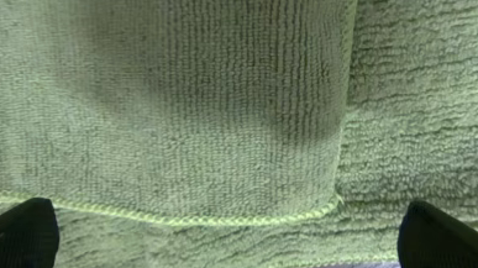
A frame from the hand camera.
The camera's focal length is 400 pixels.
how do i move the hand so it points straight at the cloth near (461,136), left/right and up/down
right: 7.5 cm / up: 0.2 cm
